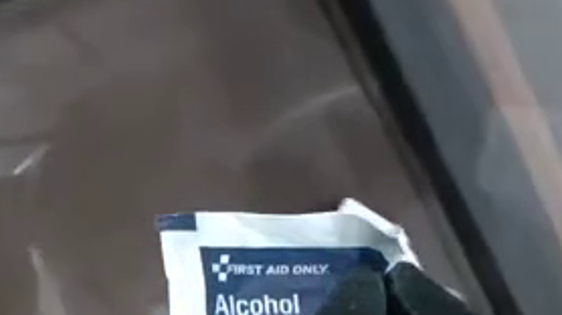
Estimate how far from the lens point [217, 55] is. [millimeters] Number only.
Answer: 170
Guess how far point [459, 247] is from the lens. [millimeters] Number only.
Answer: 190
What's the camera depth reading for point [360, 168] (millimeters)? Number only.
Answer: 181
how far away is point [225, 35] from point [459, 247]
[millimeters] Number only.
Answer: 90
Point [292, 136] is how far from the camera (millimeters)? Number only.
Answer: 176
